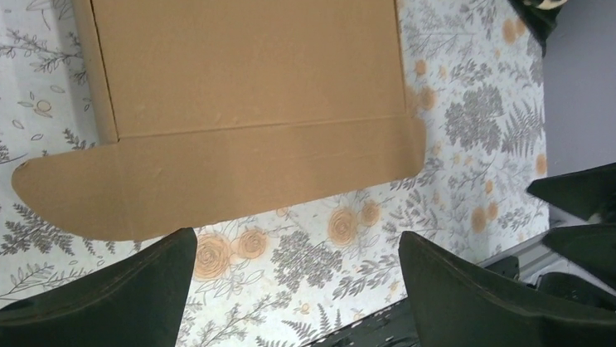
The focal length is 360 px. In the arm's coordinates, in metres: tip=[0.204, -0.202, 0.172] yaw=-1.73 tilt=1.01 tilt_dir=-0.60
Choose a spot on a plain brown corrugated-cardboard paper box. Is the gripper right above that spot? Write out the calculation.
Plain brown corrugated-cardboard paper box: at (257, 121)
Going straight down, the gripper lands at: (214, 219)
Error right in the image ≈ 0.033 m
Error up in the image ≈ 0.068 m
Image right, in the arm's axes = (cos(yaw), sin(yaw)) = (cos(-1.73), sin(-1.73)) = (-0.159, -0.987)
Image up, in the arm's axes = (-sin(yaw), cos(yaw)) = (0.987, -0.159)
Move = error right * image right + error up * image up = 0.033 * (-0.159, -0.987) + 0.068 * (0.987, -0.159) = (0.062, -0.043) m
Target = tip + move = (0.204, -0.202) + (0.062, -0.043) = (0.266, -0.245) m
Length of the move = sqrt(0.062^2 + (-0.043)^2) = 0.075 m
Lined up (within 0.02 m)? 0.075 >= 0.02, so no
